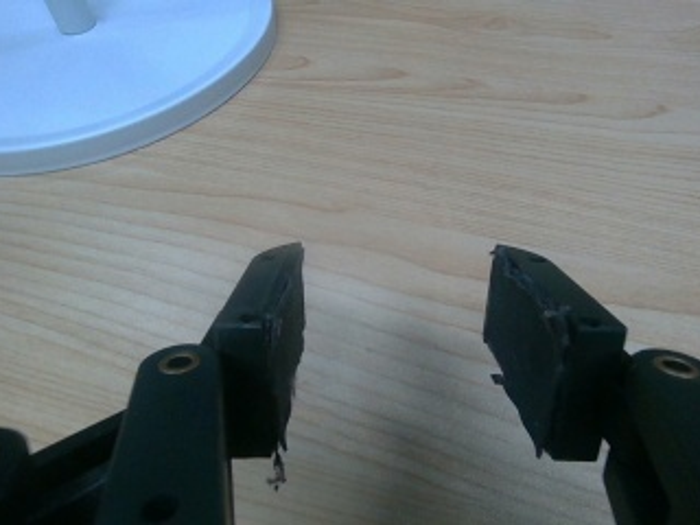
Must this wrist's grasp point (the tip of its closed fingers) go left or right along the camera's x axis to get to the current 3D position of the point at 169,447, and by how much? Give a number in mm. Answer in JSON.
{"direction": "left", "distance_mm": 29}

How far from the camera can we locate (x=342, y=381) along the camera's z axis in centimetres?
14.0

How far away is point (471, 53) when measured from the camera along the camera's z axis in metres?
0.241

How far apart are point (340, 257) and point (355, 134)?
0.067 metres

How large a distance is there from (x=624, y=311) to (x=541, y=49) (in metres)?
0.154

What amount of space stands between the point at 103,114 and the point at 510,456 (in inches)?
8.06

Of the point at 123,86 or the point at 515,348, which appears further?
the point at 123,86

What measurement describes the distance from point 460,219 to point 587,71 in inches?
4.69

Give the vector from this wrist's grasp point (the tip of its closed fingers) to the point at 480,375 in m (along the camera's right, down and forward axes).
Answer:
(0.030, 0.027, 0.027)

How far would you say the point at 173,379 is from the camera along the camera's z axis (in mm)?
66

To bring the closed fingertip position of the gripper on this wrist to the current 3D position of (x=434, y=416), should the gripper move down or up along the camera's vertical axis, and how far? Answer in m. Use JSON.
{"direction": "down", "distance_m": 0.037}

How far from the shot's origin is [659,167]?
188 mm

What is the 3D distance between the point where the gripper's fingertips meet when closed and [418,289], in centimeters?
4.8

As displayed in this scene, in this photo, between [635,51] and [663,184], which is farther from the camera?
[635,51]

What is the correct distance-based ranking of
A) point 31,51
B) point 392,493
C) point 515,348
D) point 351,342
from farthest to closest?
point 31,51, point 351,342, point 392,493, point 515,348

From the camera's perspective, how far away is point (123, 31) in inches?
9.84

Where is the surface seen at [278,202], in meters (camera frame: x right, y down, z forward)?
(-0.027, -0.023, 0.184)

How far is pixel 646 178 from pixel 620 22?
121mm

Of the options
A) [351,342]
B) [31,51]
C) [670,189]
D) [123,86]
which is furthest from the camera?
[31,51]

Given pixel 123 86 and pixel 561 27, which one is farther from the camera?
pixel 561 27

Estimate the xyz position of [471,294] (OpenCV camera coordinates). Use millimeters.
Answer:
(40, 10, 156)

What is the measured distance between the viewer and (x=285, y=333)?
84 mm

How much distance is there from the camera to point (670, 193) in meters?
0.179

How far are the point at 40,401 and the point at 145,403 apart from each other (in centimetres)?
10.4

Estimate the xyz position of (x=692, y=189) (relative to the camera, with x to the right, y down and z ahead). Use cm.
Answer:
(13.1, -2.8, 18.1)

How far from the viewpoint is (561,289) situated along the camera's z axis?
0.264 feet

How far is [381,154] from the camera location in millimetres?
198
